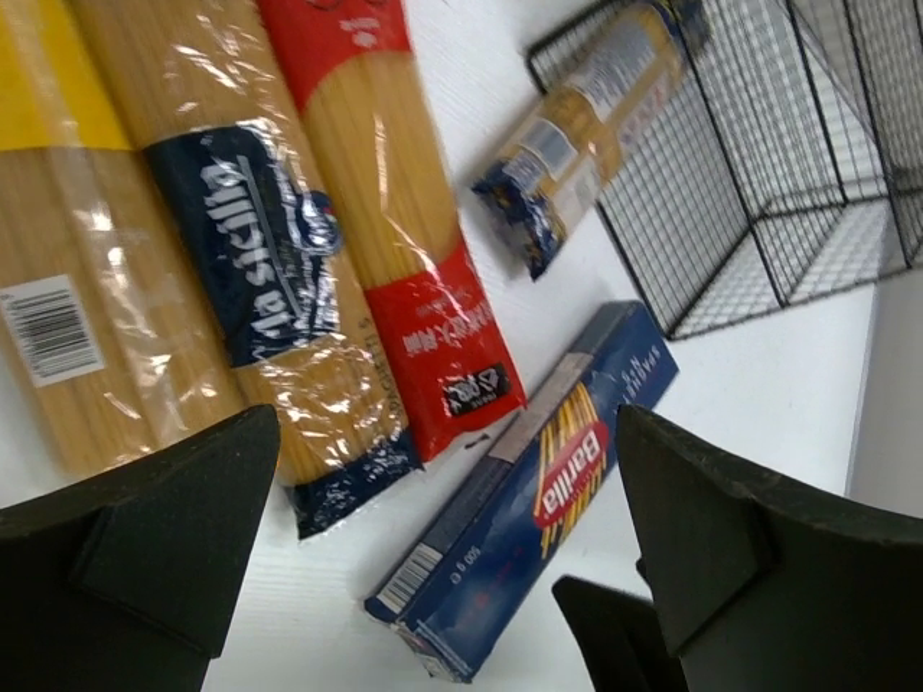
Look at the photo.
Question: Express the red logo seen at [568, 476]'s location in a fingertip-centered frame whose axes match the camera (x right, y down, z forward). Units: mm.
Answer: 71, 61, 206

